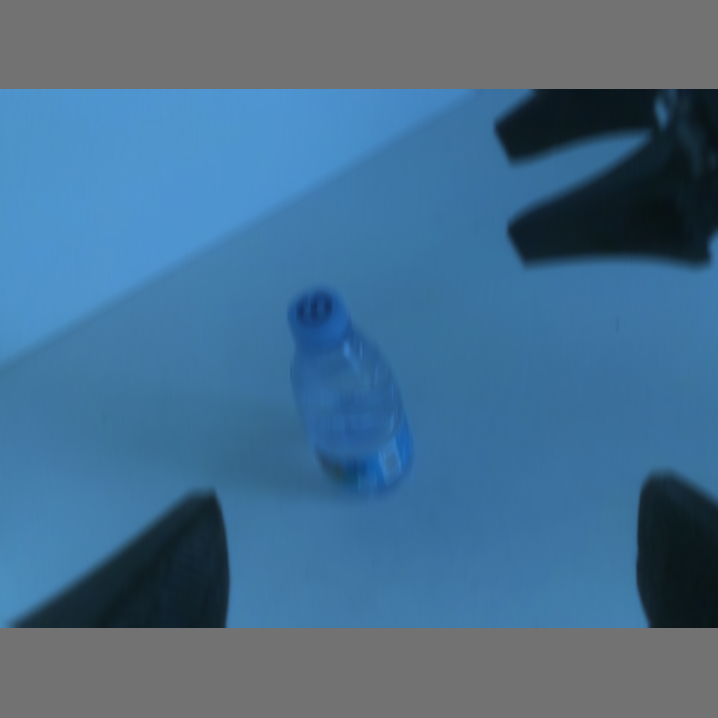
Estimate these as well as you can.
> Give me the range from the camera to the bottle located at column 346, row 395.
~14.8 inches
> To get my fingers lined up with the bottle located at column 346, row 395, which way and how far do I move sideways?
1.7 inches to the left
